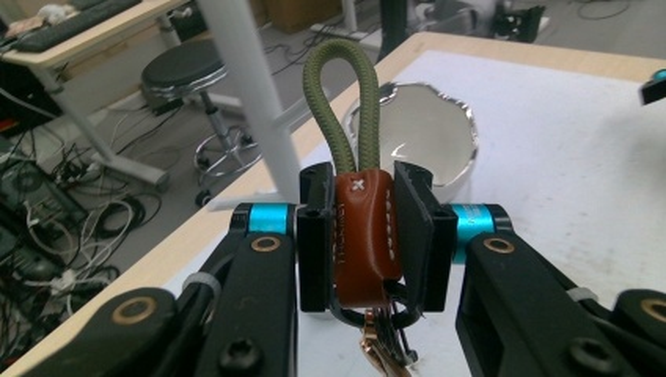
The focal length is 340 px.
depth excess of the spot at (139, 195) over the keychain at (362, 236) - 1.34 m
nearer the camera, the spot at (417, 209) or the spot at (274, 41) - the spot at (417, 209)
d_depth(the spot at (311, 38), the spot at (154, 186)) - 1.01 m
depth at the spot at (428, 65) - 0.60 m
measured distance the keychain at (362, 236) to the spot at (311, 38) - 2.57 m
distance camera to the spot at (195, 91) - 1.04 m
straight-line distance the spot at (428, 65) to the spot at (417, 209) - 0.57 m
